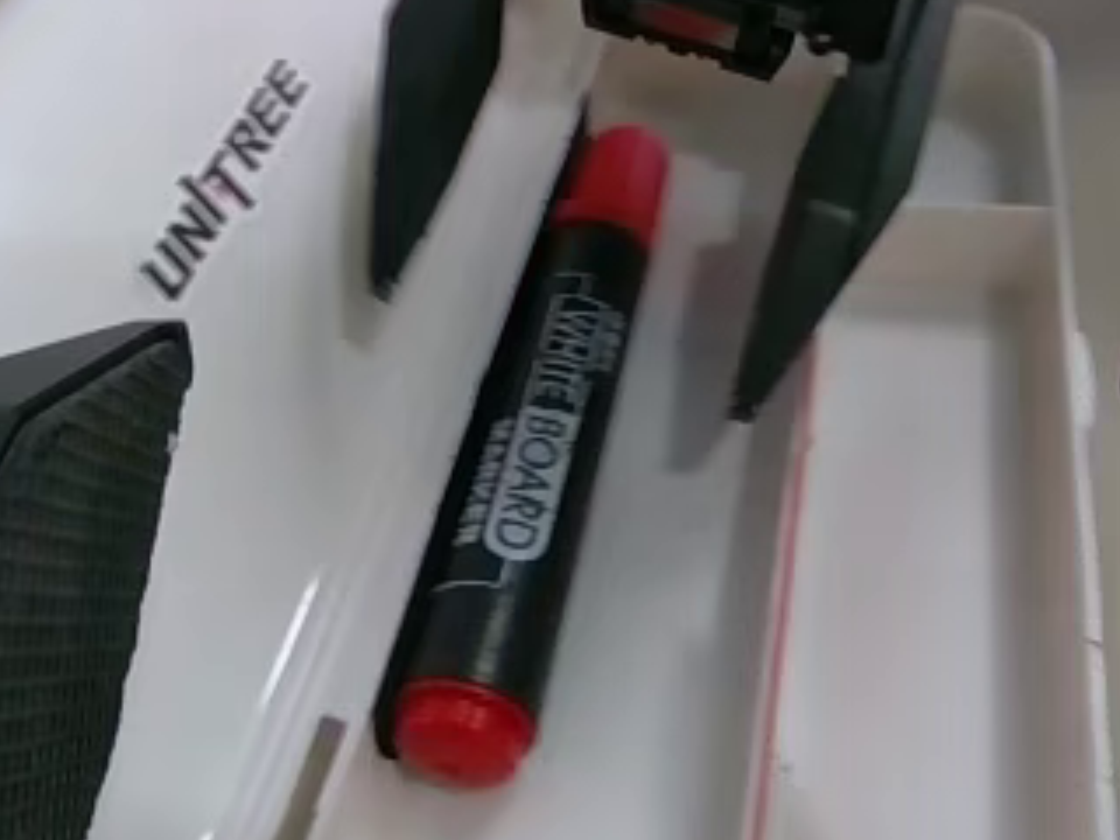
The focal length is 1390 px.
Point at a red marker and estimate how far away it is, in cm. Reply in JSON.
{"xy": [467, 719], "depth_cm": 18.1}
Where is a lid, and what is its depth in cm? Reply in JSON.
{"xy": [106, 194], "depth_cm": 19.3}
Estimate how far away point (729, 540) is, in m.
0.21
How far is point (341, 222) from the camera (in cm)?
22.3
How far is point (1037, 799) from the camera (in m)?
0.18
